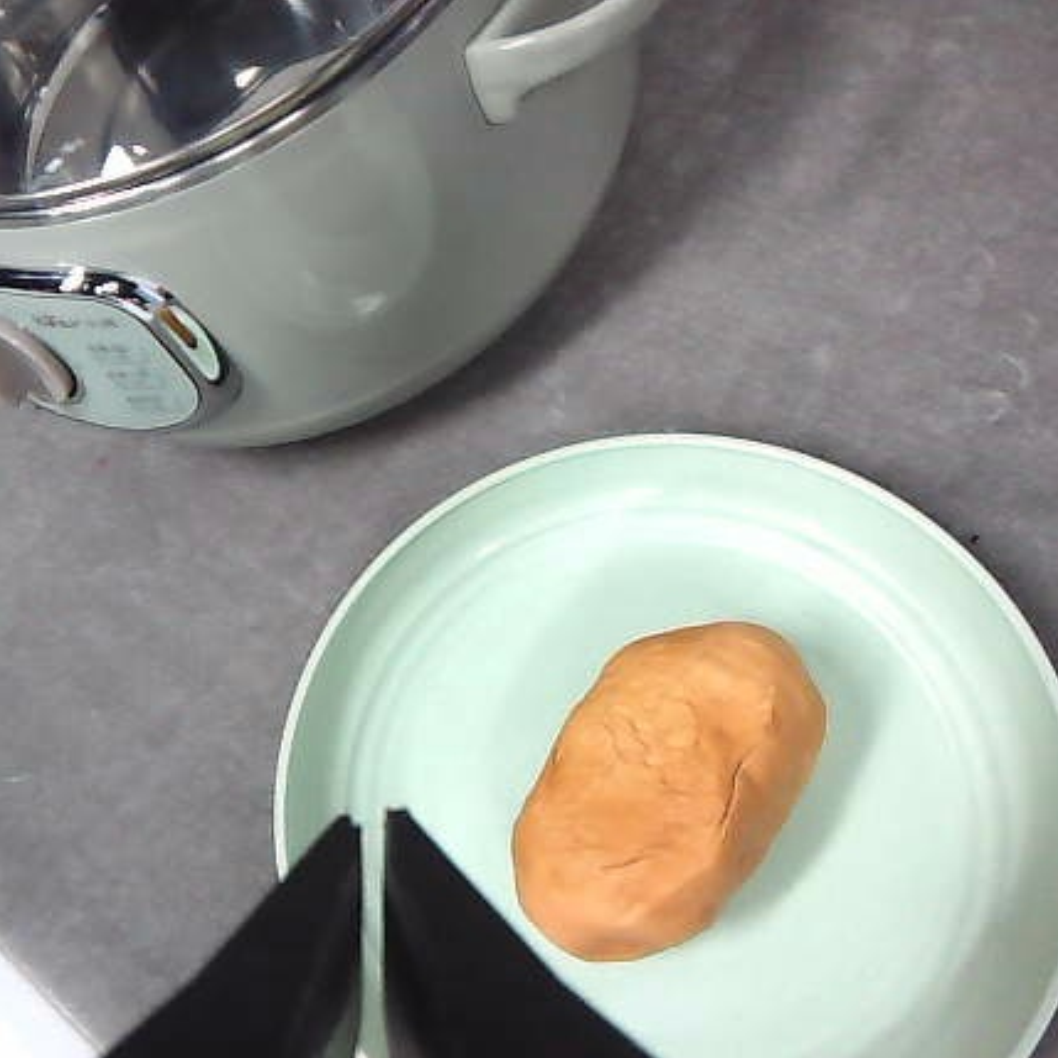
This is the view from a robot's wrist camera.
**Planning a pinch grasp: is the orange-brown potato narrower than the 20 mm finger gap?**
no

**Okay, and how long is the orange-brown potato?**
88 mm

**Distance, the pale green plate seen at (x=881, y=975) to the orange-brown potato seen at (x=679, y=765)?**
79 mm

